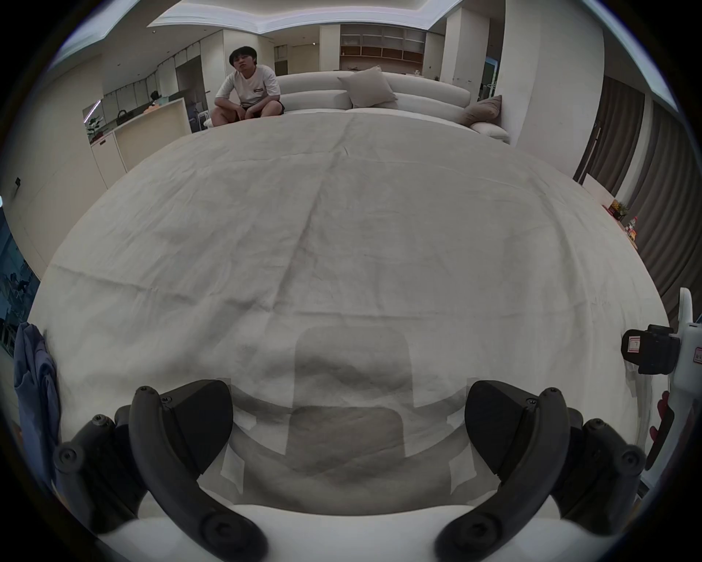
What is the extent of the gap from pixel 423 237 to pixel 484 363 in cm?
9.1

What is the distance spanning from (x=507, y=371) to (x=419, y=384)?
2.03 inches

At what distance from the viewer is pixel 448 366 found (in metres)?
0.085

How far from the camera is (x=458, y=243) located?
0.136m

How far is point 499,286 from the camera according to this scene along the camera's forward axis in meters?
0.114

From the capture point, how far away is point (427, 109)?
1.438 m

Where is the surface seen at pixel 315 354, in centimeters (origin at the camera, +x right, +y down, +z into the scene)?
(-1.6, 3.2, 8.7)

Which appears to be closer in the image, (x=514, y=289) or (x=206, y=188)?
(x=514, y=289)

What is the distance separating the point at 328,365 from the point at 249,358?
0.038m

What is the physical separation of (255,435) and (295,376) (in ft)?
0.106

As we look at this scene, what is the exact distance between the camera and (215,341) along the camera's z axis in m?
0.088

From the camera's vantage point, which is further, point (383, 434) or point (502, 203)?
point (502, 203)

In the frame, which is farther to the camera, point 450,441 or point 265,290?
point 265,290

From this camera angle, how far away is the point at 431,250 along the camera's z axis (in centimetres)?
13.0

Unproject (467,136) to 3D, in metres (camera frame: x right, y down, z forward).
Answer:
(0.334, -0.418, 0.439)

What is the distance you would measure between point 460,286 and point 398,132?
1.247 feet

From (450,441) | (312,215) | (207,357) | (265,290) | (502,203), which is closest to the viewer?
(450,441)

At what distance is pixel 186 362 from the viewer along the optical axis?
79 mm

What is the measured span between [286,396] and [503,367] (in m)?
0.107

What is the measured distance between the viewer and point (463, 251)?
13.1cm

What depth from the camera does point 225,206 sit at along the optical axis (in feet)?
0.524

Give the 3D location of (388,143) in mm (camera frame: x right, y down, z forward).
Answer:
(58, -215, 274)

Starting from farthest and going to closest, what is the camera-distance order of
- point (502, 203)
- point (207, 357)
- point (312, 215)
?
point (502, 203)
point (312, 215)
point (207, 357)
